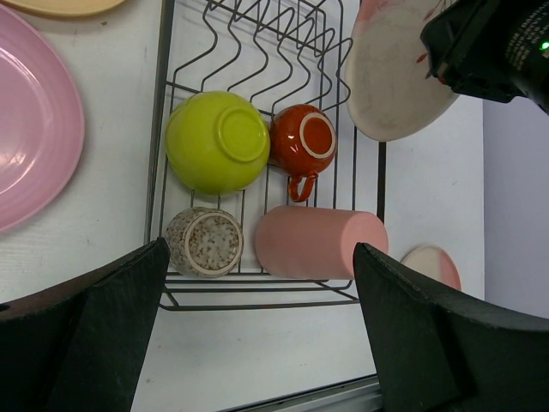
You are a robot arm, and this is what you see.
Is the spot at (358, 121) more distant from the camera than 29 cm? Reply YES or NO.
YES.
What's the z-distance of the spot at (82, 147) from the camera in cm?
29.6
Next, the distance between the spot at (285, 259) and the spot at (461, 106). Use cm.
59.7
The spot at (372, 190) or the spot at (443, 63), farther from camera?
spot at (372, 190)
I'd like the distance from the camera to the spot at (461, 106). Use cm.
70.9
